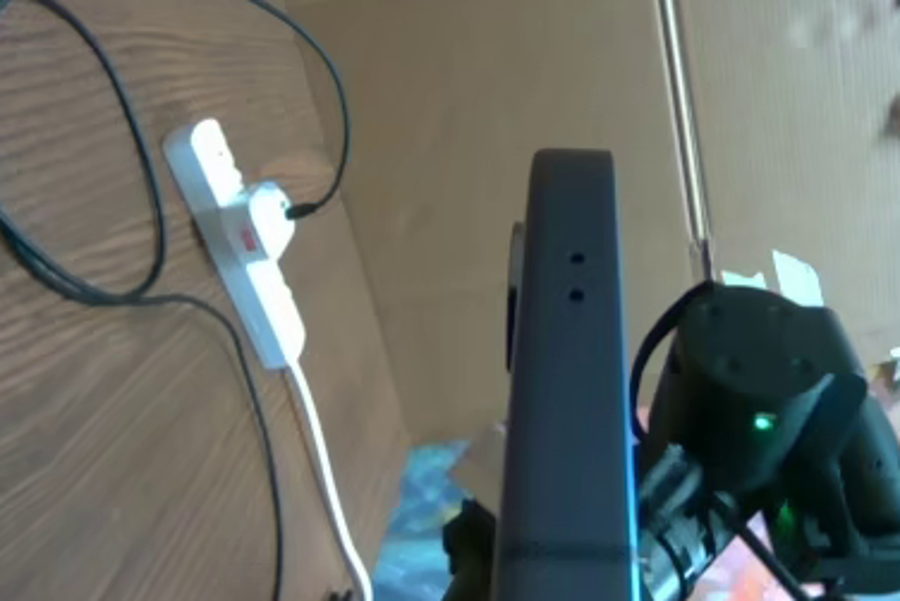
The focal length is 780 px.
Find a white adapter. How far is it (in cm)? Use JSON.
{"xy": [245, 226], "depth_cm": 58.0}
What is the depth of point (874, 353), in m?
1.075
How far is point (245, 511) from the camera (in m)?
0.579
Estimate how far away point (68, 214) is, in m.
0.440
